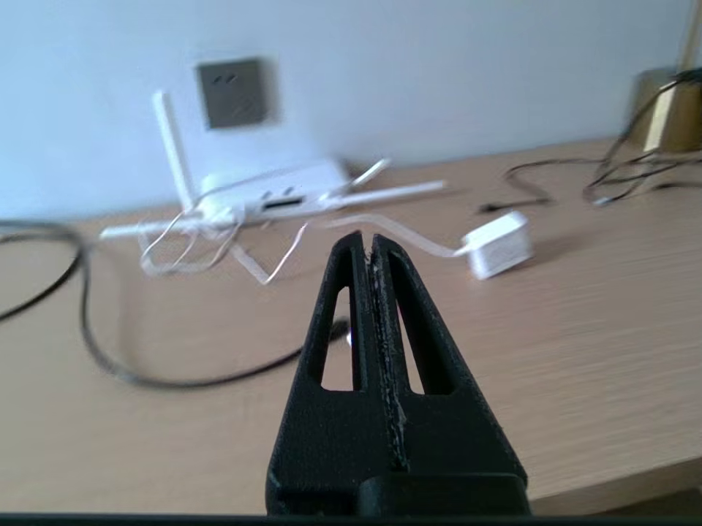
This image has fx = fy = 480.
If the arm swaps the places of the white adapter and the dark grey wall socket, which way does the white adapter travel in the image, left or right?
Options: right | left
left
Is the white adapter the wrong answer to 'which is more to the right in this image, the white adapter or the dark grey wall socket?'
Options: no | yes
no
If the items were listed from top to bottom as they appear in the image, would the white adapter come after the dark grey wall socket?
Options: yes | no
yes
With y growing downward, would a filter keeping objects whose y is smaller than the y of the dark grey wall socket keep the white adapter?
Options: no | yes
no
